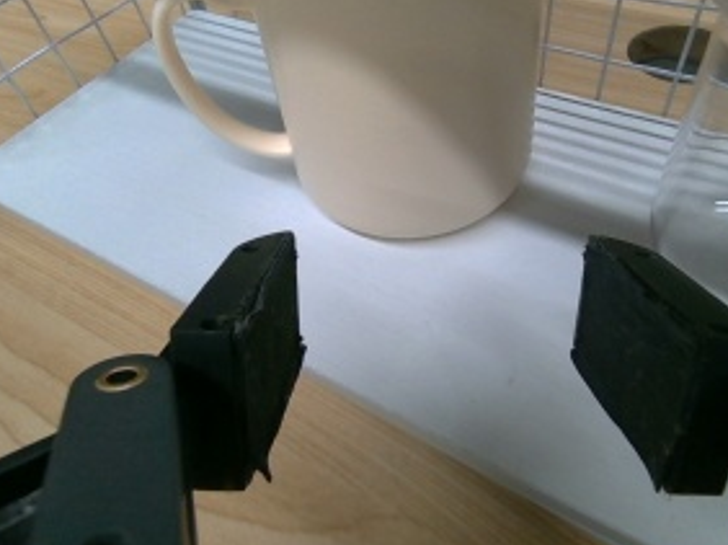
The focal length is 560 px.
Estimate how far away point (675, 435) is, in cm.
7.7
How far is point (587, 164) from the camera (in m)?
0.205
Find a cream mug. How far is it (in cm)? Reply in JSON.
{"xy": [401, 27], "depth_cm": 13.1}
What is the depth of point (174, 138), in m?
0.243
